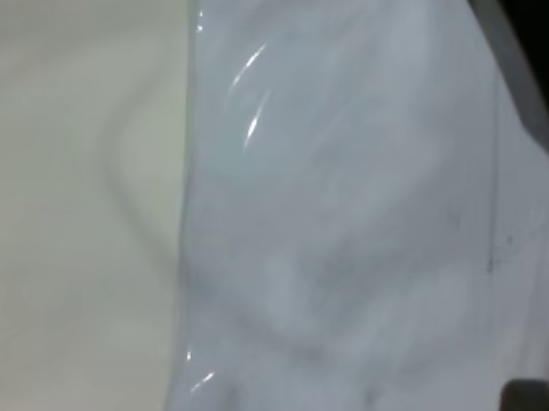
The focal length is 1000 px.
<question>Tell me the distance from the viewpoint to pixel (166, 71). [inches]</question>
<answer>14.6</answer>
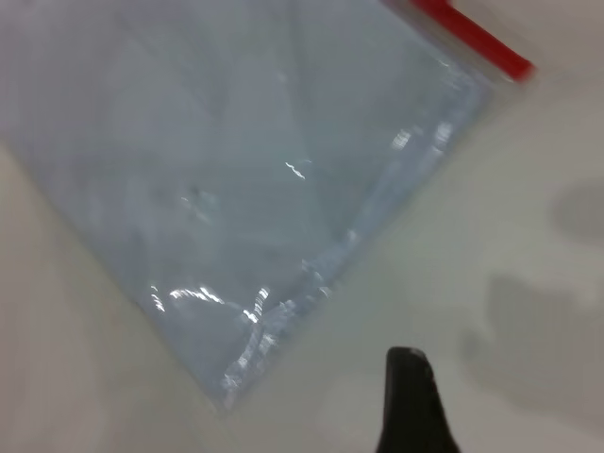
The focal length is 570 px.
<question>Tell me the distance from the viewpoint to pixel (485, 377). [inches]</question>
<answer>10.9</answer>
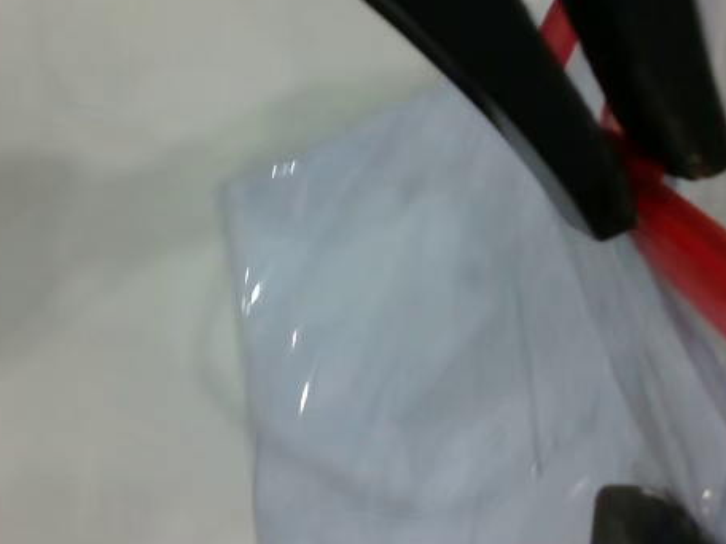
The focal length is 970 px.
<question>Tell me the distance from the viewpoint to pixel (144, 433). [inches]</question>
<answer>14.8</answer>
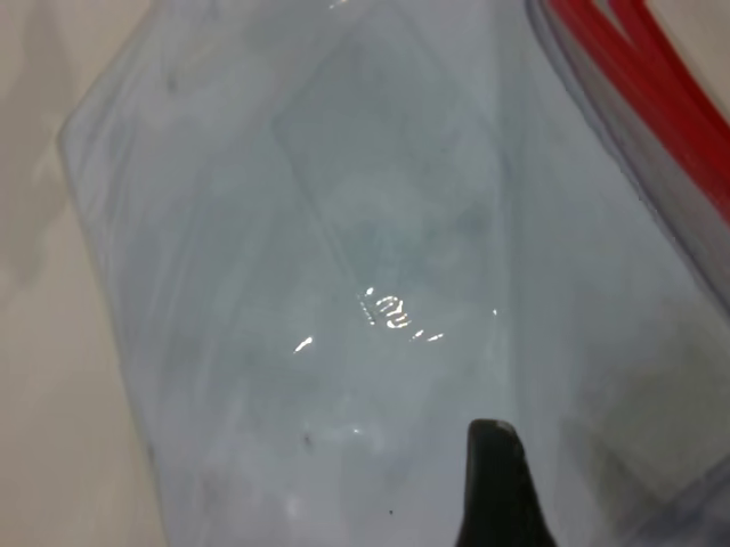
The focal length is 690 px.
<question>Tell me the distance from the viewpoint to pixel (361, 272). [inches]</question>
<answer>9.2</answer>
